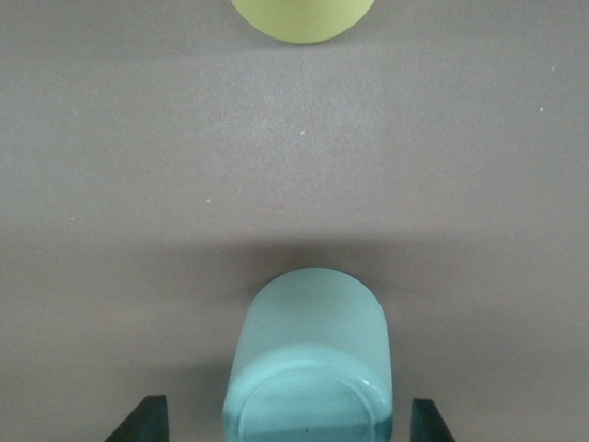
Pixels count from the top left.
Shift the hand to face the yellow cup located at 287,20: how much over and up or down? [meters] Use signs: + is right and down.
-0.004, -0.160
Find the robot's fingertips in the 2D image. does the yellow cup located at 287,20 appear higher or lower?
higher
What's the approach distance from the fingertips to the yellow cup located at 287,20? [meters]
0.033
